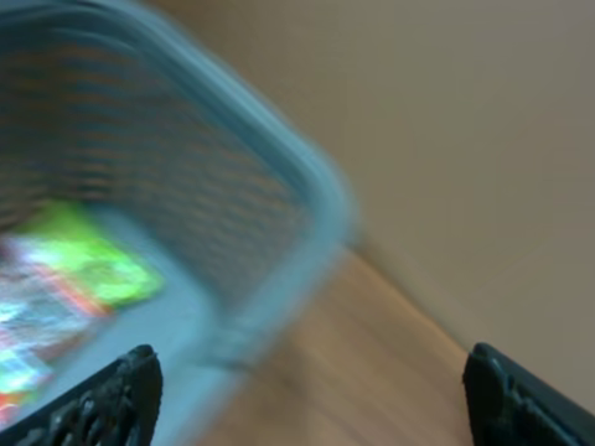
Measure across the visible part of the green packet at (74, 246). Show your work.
True size ≈ 14.9 cm
Endpoints: (31, 222), (155, 292)
Size in pixels = √((155 − 31)² + (292 − 222)²) = 142 px
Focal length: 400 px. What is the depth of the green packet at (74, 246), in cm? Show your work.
Depth = focal length × true size ÷ size in pixels = 400 × 14.9 ÷ 142 = 42.0 cm
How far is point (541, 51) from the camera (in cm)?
39.5
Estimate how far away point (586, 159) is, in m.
0.423
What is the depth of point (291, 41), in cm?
54.2
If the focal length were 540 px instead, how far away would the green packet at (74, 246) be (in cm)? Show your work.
Depth = focal length × true size ÷ size in pixels = 540 × 14.9 ÷ 142 = 56.7 cm
